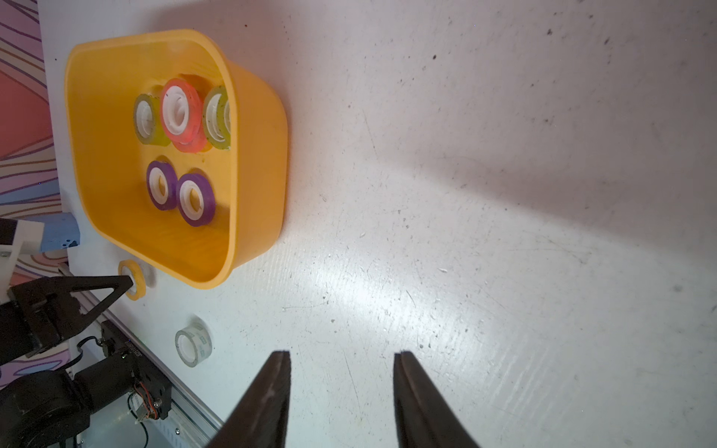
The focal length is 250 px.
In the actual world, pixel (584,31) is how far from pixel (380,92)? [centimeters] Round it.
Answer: The distance is about 11 centimeters.
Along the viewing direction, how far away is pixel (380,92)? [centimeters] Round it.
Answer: Its depth is about 17 centimeters.
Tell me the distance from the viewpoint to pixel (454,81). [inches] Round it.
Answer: That's 6 inches.
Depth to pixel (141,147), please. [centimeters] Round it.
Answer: 31 centimeters from the camera.
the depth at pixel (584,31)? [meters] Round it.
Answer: The depth is 0.12 meters.
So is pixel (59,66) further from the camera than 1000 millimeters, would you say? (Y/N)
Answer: N.
